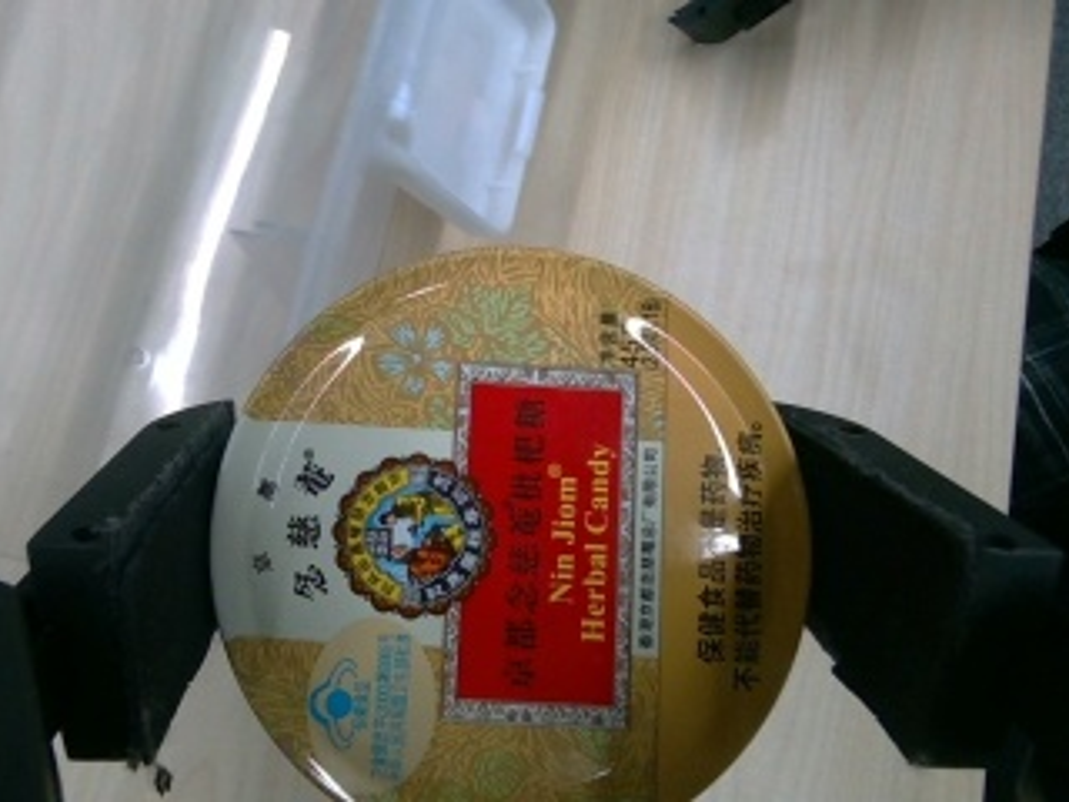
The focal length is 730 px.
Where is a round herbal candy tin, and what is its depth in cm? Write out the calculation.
Position in the image: (509, 516)
Opposite edges: (215, 522), (806, 522)
Span in pixels = 806 - 215 = 591 px
True span ~ 6.8 cm
Depth = focal length * true span / span in pixels = 730 * 6.8 / 591 = 8.4 cm
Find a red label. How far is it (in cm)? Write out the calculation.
Position in the image: (546, 456)
Opposite edges: (539, 385), (539, 703)
Span in pixels = 703 - 385 = 318 px
True span ~ 3.5 cm
Depth = focal length * true span / span in pixels = 730 * 3.5 / 318 = 8.0 cm
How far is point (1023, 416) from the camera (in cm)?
30.7
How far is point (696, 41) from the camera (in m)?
0.261
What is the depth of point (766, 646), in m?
0.081
